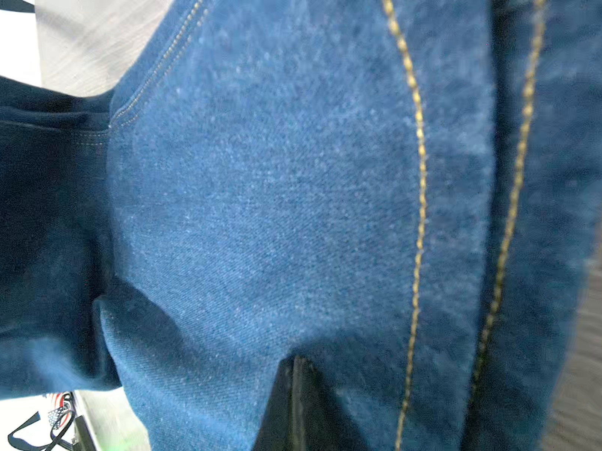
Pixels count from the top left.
depth reading for the spot at pixel (316, 35) (mm): 66
front-most of the spot at pixel (12, 115), the spot at pixel (515, 136): spot at pixel (515, 136)
the spot at pixel (312, 44) range from camera (mm): 67
depth of the spot at pixel (182, 22) (mm): 103
the spot at pixel (507, 74) to the spot at pixel (182, 22) dist (mm): 115
range the spot at pixel (12, 115) to the spot at pixel (312, 44) (mm): 211
